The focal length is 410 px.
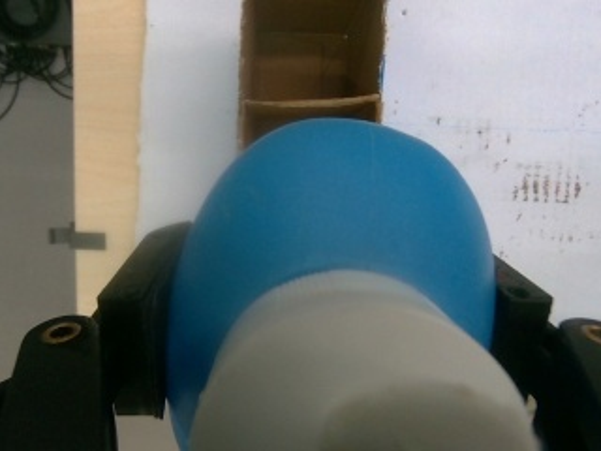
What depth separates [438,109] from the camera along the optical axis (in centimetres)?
45.4

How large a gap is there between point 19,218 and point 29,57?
453mm

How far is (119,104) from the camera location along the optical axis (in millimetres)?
450

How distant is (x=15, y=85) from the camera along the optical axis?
1061 millimetres

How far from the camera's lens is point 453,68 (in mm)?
449

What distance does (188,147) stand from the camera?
0.45m

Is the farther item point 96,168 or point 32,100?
point 32,100

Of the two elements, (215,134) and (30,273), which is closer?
(215,134)

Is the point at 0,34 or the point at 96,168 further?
the point at 0,34

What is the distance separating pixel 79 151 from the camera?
456 mm

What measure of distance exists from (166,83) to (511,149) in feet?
1.27

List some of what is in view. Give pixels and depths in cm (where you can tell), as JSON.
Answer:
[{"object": "white cap", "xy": [354, 376]}, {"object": "box", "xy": [310, 66], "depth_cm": 43.7}]

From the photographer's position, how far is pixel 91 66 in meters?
0.44

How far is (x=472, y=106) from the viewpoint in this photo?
455mm

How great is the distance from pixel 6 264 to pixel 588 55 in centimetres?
138.8

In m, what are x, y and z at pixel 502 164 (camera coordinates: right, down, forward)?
(0.219, -0.067, 0.465)

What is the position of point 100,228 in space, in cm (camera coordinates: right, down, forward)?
(-24.2, 0.3, 47.1)

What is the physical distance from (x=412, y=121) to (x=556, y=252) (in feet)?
0.73
